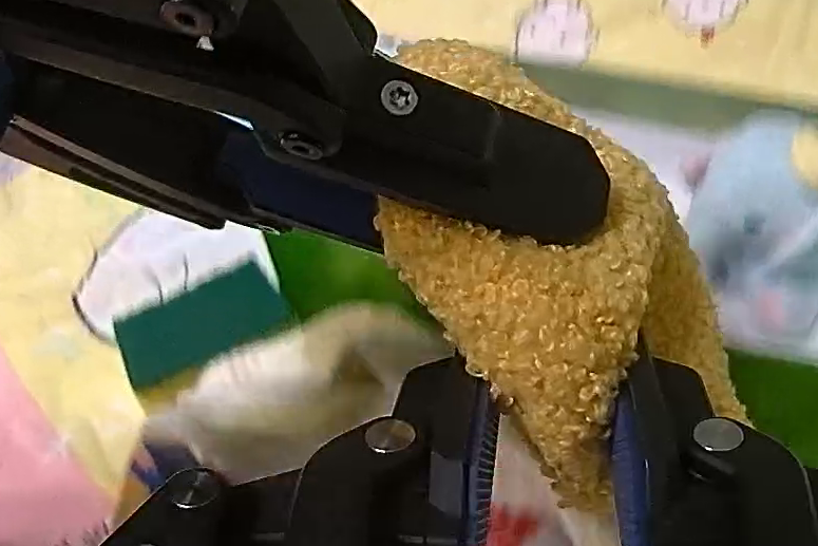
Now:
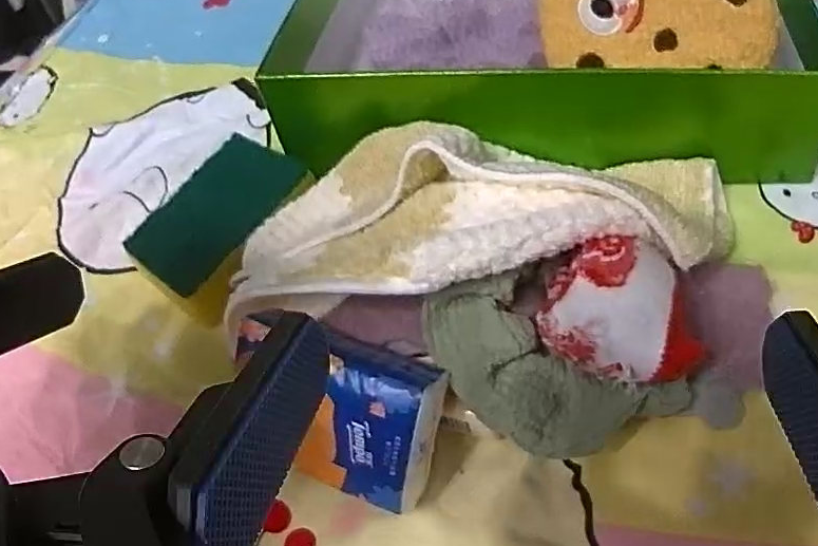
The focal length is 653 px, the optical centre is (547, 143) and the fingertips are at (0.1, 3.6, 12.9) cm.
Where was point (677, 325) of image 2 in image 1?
out of view
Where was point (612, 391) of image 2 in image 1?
out of view
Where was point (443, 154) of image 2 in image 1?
[369, 359]
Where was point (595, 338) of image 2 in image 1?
out of view
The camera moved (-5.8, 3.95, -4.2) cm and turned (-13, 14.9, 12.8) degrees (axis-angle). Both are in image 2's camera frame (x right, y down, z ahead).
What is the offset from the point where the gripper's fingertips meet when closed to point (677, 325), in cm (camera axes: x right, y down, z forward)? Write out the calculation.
In image 1: out of view, so can't triangulate
Estimated depth: about 20.4 cm
Right of the camera: about 4.2 cm
Down from the camera: about 5.9 cm
From the fingertips = (right, down, depth) - fingertips = (4.2, 5.9, 20.4) - (0.1, 3.6, 12.9) = (4.1, 2.3, 7.5) cm
Is that point where the fingertips would close? no
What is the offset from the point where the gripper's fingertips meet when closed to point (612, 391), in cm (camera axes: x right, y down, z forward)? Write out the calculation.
In image 1: out of view, so can't triangulate
Estimated depth: about 20.0 cm
Right of the camera: about 2.1 cm
Down from the camera: about 8.0 cm
From the fingertips = (right, down, depth) - fingertips = (2.1, 8.0, 20.0) - (0.1, 3.6, 12.9) = (2.0, 4.4, 7.1) cm
Is that point where the fingertips would close? no
